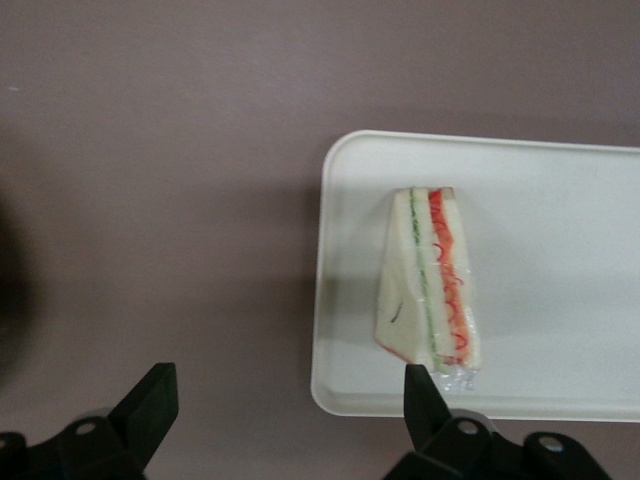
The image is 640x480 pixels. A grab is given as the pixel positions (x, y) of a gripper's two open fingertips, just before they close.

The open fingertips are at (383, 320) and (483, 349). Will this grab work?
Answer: Yes

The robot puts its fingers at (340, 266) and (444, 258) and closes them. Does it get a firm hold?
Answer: No

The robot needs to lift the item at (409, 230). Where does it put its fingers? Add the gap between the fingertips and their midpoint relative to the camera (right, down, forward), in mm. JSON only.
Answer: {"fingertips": [[375, 359], [499, 323]], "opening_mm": 89, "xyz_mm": [79, 67, 269]}

